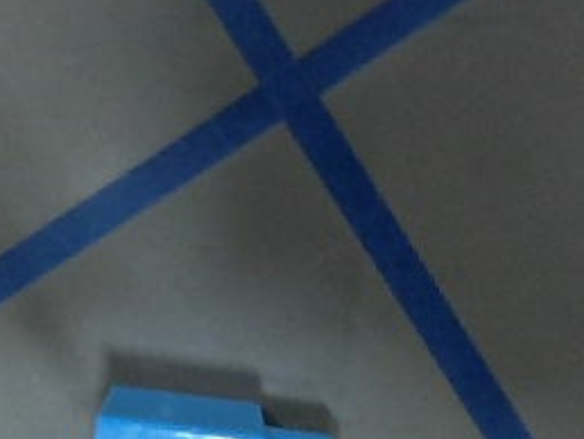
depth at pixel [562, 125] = 24.9 cm
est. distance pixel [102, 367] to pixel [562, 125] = 12.1 cm
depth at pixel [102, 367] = 24.8 cm
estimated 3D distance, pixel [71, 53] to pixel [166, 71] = 2.2 cm
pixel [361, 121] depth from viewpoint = 24.7 cm
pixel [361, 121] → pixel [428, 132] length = 1.6 cm
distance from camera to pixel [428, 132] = 24.8 cm
